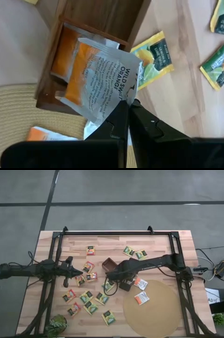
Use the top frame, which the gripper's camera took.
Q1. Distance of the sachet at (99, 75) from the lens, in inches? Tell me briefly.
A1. The distance between the lens and the sachet at (99, 75) is 4.6 inches.

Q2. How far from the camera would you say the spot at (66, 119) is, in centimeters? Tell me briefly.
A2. From the lens, the spot at (66, 119) is about 22.7 centimeters away.

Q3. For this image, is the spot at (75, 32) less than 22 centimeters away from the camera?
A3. yes

